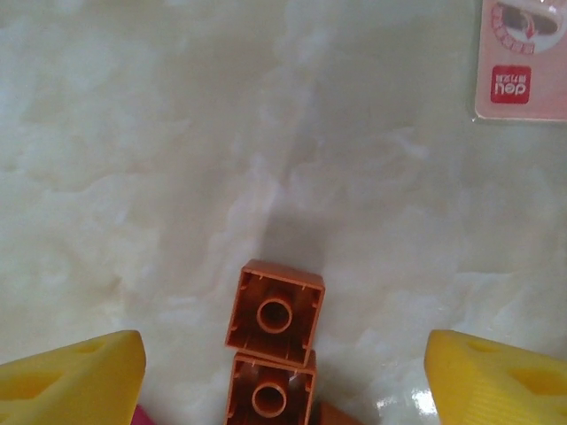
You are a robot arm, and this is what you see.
the point at (431, 111) depth from viewpoint: 14 cm.
the point at (21, 93) depth from viewpoint: 16 cm.
the pink-white packet seen at (523, 62) depth from viewpoint: 14 cm.
the point at (446, 217) depth from viewpoint: 15 cm.
